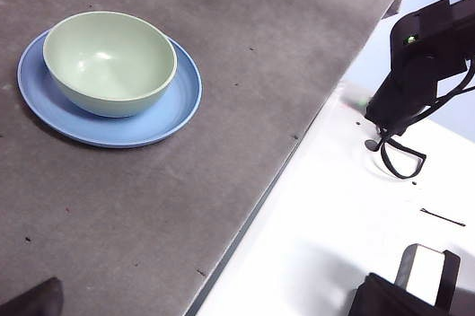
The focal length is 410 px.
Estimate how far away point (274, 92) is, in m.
0.546
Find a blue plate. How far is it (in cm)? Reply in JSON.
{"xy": [147, 127], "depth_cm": 45.8}
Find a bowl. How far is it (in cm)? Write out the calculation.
Pixel: (109, 60)
Edges: (52, 29), (162, 93)
Span in the image = sqrt((162 - 52)^2 + (93 - 29)^2) = 127 px
Actual span: about 13.6 cm
Distance from the camera = focal length * actual span / span in the image = 410 * 13.6 / 127 = 43.9 cm
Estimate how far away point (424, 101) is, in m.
0.478
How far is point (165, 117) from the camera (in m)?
0.471
